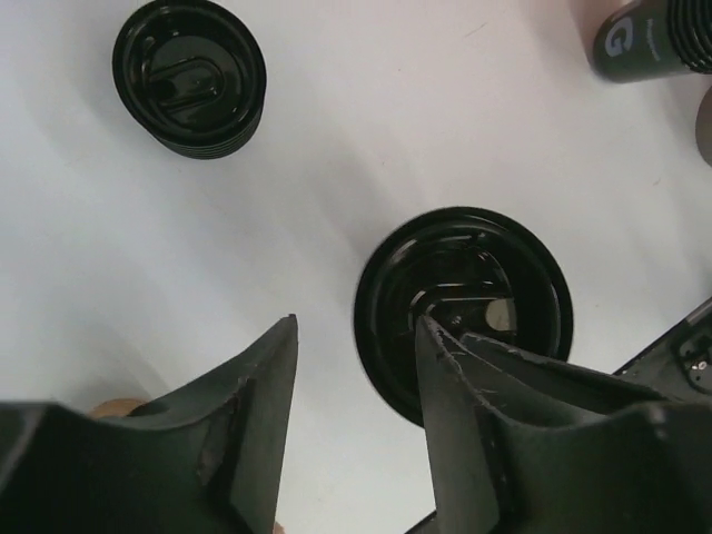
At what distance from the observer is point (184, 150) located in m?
0.307

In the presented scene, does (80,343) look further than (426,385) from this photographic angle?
Yes

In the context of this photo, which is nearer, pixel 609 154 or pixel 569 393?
pixel 569 393

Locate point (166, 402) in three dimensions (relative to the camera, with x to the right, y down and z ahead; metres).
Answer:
(-0.035, 0.024, 0.077)

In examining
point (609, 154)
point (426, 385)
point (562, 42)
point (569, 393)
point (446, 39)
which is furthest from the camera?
point (609, 154)

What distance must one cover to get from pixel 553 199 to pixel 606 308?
0.464ft

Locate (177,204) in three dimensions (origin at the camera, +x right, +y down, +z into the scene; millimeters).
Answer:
(-146, -53, 346)

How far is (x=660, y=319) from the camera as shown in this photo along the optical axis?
0.491 metres

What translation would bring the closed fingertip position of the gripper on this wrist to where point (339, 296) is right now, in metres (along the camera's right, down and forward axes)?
(-0.016, 0.006, 0.244)

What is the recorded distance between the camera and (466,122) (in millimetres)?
394

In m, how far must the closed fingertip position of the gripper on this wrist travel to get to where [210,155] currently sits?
0.230

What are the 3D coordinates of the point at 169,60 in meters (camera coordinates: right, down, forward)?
(-0.121, -0.133, 0.274)

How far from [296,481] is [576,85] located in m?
0.466

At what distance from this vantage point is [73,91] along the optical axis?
1.038ft

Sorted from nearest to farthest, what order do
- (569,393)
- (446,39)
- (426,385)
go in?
1. (426,385)
2. (569,393)
3. (446,39)

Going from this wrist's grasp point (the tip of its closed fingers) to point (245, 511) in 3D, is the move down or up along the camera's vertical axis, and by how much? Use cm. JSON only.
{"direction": "down", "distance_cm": 2.8}

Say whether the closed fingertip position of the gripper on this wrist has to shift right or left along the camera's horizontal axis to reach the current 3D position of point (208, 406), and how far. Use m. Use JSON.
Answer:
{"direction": "left", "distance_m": 0.024}

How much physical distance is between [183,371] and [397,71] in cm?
31.5

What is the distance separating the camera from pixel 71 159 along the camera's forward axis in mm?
323

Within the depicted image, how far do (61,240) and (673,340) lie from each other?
0.623m

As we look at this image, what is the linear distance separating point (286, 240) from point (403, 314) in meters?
0.118

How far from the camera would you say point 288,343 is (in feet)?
0.426

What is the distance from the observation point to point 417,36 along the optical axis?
0.370 metres

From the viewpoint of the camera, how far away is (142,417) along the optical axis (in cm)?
6.7

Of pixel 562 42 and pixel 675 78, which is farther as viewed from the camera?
pixel 675 78

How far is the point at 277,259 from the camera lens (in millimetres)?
374

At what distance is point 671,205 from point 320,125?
38.8 centimetres
